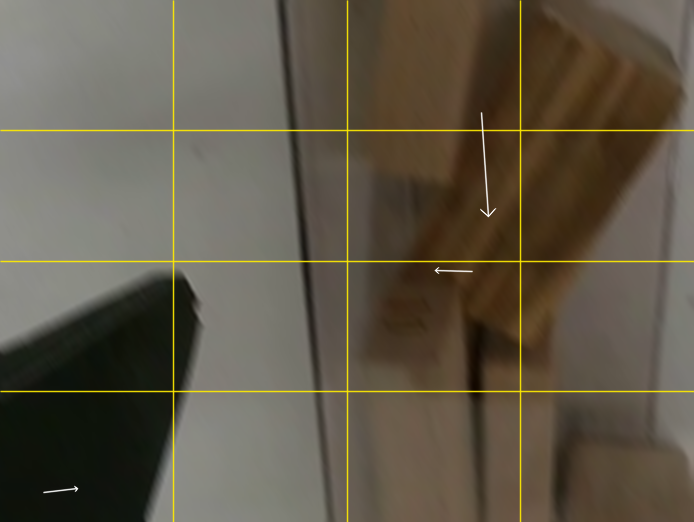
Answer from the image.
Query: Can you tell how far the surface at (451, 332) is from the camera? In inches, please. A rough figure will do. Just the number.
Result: 6
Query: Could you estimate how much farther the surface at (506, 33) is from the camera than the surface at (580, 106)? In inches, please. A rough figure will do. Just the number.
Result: 1
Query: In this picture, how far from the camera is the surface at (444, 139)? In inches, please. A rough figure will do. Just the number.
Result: 6
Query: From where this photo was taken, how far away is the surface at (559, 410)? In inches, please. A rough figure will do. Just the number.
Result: 9
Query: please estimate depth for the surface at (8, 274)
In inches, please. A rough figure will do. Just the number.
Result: 9
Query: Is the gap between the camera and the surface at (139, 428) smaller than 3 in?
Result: No.
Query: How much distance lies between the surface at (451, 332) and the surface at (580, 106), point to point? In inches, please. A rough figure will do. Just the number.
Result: 2
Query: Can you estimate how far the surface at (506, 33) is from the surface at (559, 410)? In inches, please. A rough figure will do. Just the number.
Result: 4
